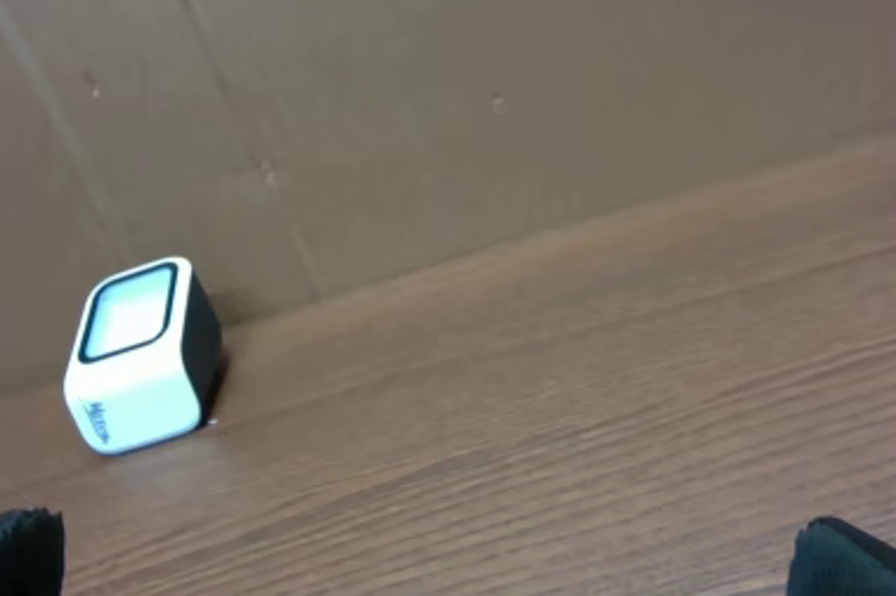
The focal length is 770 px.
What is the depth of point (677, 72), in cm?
57.1
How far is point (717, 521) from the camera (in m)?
0.315
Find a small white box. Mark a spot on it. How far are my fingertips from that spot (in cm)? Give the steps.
Where the fingertips would meet: pixel (426, 555), depth: about 9.5 cm
Small white box: pixel (147, 348), depth: about 51.7 cm
Ahead = object depth - fingertip depth = 51.7 - 9.5 = 42.2 cm
Right of the fingertips: about -18.9 cm
Down from the fingertips: about 1.6 cm
Distance = sqrt(ahead^2 + right^2 + down^2) = sqrt(42.2^2 + (-18.9)^2 + 1.6^2) = 46.3 cm
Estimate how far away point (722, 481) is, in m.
0.333
